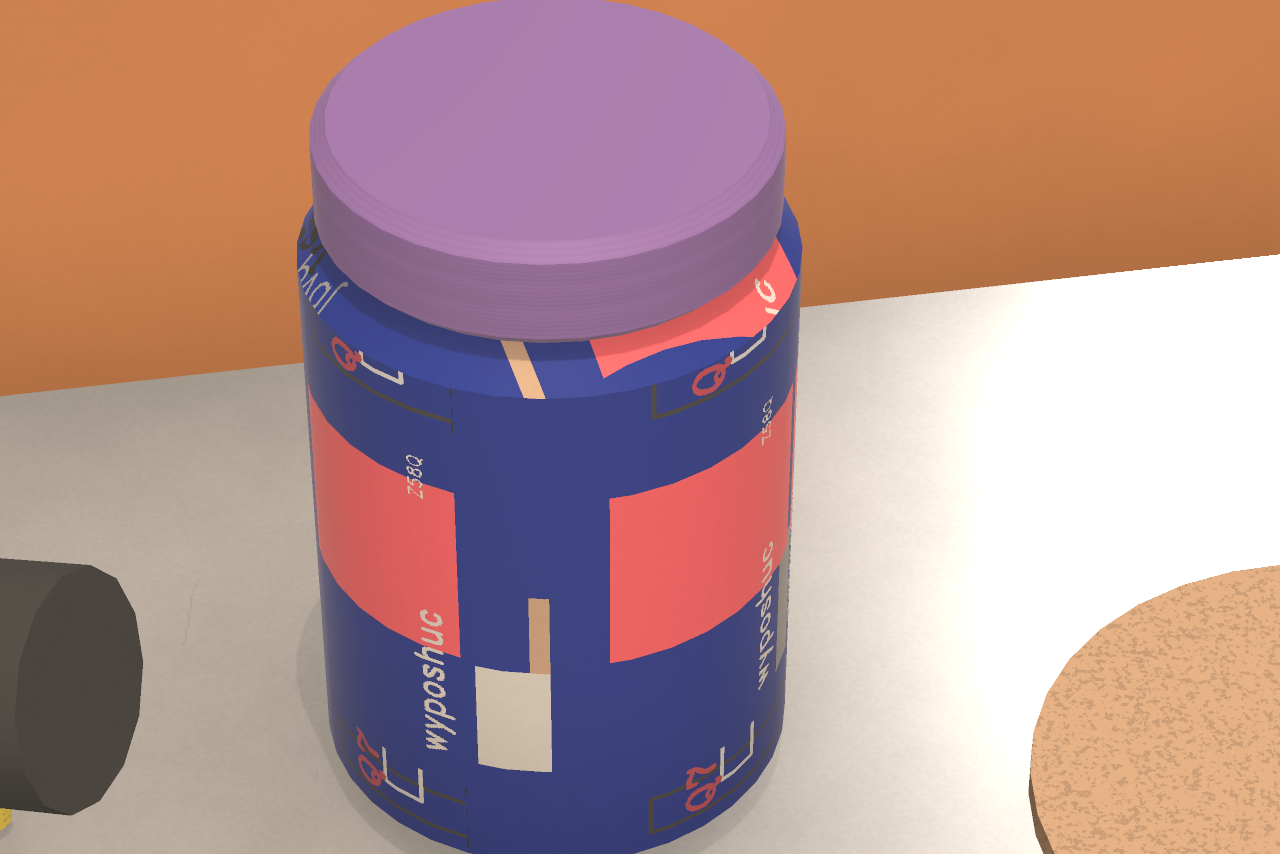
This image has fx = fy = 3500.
### So how far is the jar near 551,423 from pixel 1024,314 (cm)? Leave out the unit.
17.3

### Depth to pixel 577,519, please. Report lengths in cm. Leave out the unit.
43.3

### quick check: pixel 1024,314 or the jar near 551,423 closer to cam?
jar near 551,423

### How long would a straight line from pixel 990,115 to pixel 852,355 be (cm)? Leave out the unit.
4.5

### What is the depth value of pixel 990,115 (cm)? Leave out the unit.
56.4

### Need depth of pixel 697,463 from the camera. Report lengths in cm. Leave out the unit.
43.5

### Need depth of pixel 797,132 from the camera. Report lengths in cm. Leave out the unit.
55.8

### Checking: how far is pixel 935,210 from my camera right now (cm)? Leave out the unit.
57.3

